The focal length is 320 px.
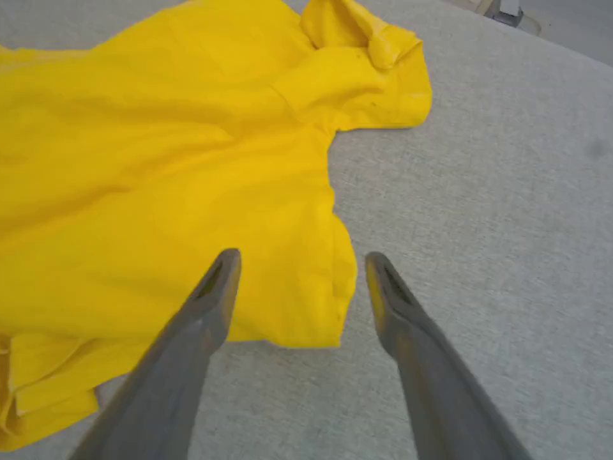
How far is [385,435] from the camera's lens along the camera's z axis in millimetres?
148

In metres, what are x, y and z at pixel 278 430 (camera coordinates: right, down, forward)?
(-0.013, 0.094, 0.146)

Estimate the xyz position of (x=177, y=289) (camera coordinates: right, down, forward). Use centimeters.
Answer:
(-5.8, 2.7, 14.0)

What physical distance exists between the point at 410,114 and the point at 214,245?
0.13m

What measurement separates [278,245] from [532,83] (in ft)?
0.71

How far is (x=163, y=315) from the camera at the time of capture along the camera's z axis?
5.50 inches

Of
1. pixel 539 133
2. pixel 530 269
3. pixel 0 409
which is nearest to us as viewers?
pixel 0 409

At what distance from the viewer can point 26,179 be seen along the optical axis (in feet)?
0.47

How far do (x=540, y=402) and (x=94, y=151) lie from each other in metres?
0.26

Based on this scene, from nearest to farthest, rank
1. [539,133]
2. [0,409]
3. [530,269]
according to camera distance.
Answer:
[0,409], [530,269], [539,133]

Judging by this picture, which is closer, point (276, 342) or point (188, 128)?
point (276, 342)

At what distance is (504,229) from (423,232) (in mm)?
47

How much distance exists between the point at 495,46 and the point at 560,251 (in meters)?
0.15

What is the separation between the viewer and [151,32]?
0.545ft

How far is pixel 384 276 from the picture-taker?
91mm

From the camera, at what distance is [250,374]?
15.1 cm

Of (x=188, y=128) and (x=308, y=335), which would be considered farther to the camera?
(x=188, y=128)

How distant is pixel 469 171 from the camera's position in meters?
0.19

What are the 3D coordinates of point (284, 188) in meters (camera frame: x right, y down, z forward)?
(-0.011, -0.022, 0.163)

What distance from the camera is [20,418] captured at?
0.14 meters

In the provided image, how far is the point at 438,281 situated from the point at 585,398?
9.4cm

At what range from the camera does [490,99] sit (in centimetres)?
21.1

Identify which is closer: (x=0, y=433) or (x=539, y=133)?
(x=0, y=433)
